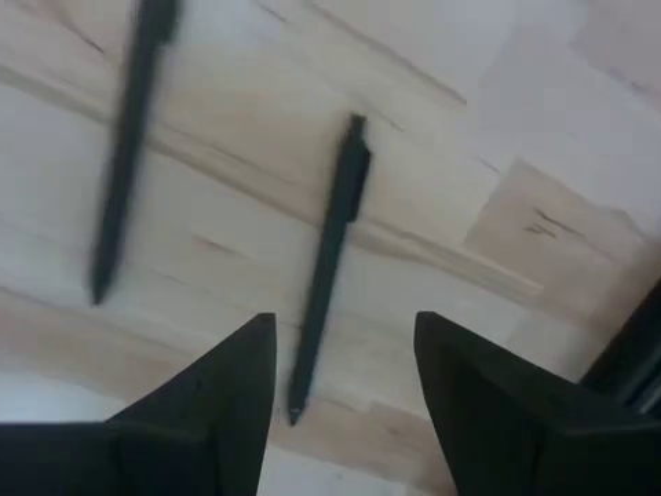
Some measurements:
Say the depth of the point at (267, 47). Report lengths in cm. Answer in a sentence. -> The depth of the point at (267, 47) is 16.1 cm.
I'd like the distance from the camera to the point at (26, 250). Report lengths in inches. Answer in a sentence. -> Along the camera's viewing axis, the point at (26, 250) is 6.6 in out.
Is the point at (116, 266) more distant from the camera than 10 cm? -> yes
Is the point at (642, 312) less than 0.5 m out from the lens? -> yes
